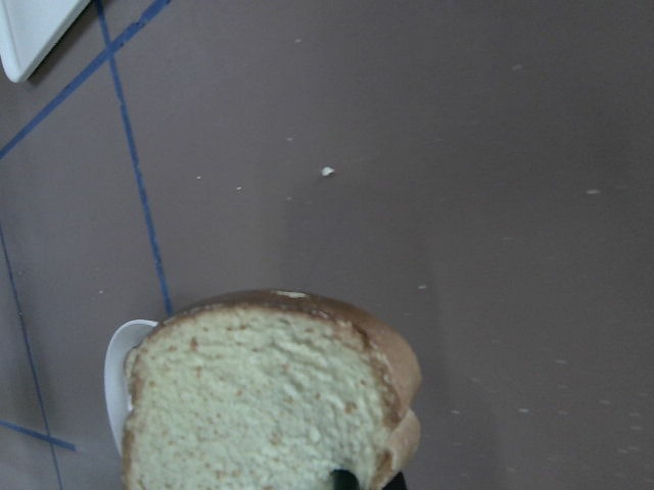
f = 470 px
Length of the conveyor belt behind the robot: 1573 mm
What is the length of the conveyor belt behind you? The conveyor belt behind me is 1573 mm long.
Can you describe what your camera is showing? I see bread with a brown crust close to the camera, partly covering a white dish on a dark, crumb-strewn surface marked with blue lines, with part of a white tray in the top left corner.
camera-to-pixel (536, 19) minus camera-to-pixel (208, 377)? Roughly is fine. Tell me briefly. Looks like 6 cm.
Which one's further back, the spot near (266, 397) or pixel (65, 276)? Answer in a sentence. I think pixel (65, 276).
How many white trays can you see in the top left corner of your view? There is one white tray in the top left corner.
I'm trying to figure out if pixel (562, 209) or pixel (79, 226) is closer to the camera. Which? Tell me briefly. Going with pixel (562, 209).
